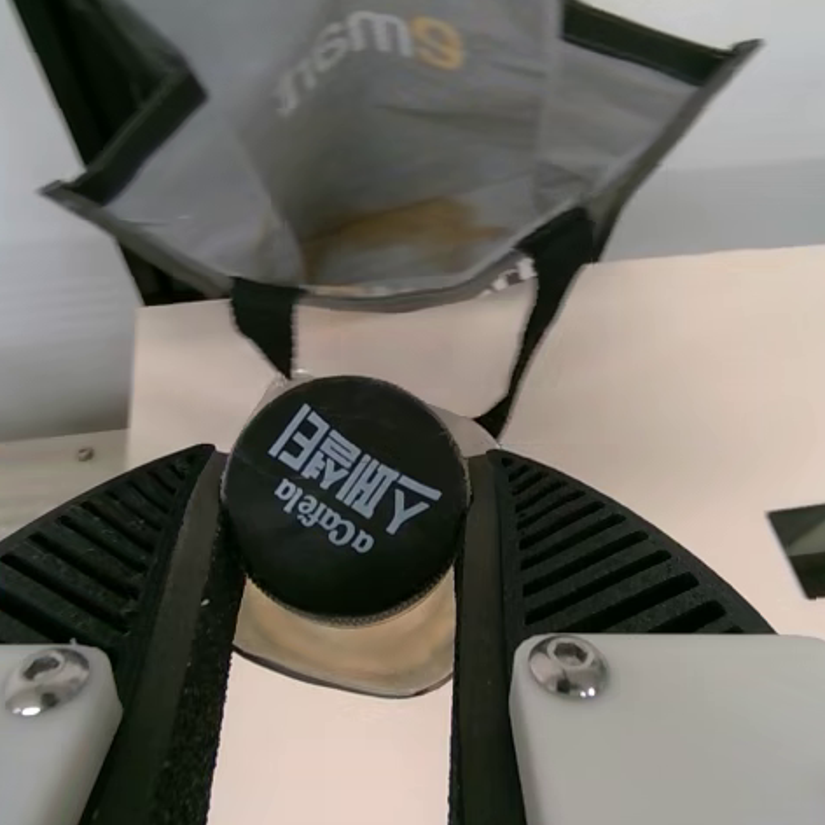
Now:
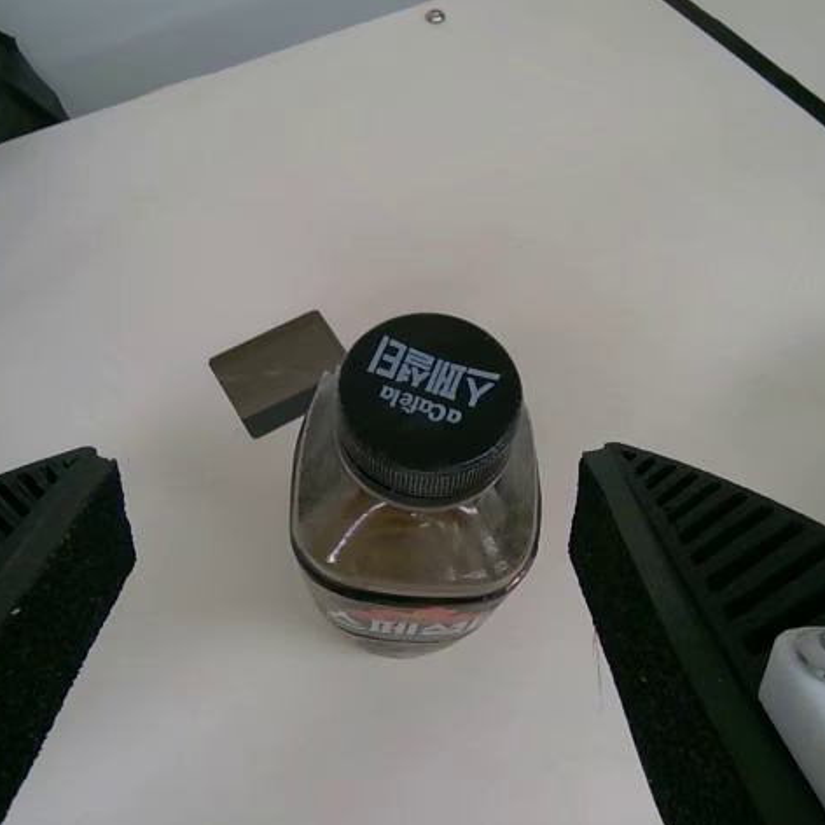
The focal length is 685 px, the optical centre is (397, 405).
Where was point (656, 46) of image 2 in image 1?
out of view
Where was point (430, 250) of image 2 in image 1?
out of view
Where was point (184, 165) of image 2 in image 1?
[740, 329]
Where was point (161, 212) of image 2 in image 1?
[721, 366]
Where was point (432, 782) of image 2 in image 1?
out of view
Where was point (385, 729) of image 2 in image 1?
out of view
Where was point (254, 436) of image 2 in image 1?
[804, 596]
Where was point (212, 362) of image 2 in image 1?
[770, 516]
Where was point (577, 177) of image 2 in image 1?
out of view
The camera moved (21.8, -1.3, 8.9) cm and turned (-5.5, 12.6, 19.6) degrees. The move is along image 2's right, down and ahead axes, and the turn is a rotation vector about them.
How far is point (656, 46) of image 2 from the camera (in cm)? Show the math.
Same point in image 1: out of view, so can't triangulate
Depth by eye ≈ 47.1 cm
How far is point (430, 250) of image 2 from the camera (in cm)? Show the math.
Same point in image 1: out of view, so can't triangulate
Depth by eye ≈ 37.7 cm
